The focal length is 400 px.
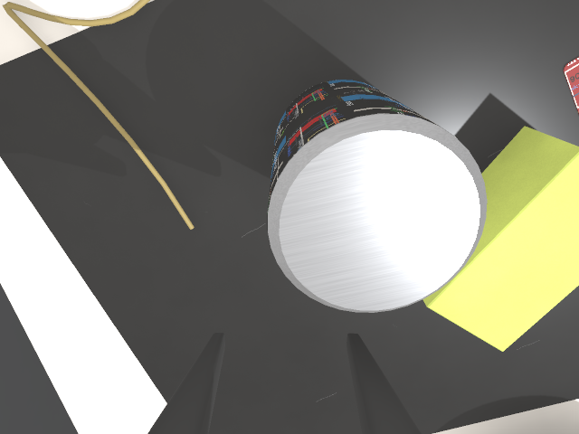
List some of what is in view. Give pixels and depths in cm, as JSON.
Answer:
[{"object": "can", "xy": [370, 200], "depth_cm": 12.8}, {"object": "block", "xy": [519, 242], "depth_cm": 20.3}]

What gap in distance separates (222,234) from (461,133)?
0.156 metres

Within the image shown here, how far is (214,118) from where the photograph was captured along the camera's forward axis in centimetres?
22.5

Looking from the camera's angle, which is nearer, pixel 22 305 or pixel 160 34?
pixel 160 34

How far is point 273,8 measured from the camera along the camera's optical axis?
0.664 ft

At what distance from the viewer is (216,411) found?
0.322m

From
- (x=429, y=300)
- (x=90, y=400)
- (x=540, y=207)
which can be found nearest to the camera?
(x=540, y=207)

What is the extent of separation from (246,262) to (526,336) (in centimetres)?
21.2

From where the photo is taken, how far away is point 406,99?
0.222 meters

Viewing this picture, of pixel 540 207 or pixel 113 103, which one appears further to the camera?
pixel 113 103

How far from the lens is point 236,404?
0.319 metres

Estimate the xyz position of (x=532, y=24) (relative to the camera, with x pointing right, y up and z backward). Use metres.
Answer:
(0.126, 0.099, -0.207)

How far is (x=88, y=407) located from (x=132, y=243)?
16.1 centimetres

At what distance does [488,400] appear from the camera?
32.0 cm

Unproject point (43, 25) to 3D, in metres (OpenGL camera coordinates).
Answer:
(-0.126, 0.098, -0.206)

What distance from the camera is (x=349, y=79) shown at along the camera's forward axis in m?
0.217

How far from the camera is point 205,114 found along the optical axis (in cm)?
22.4
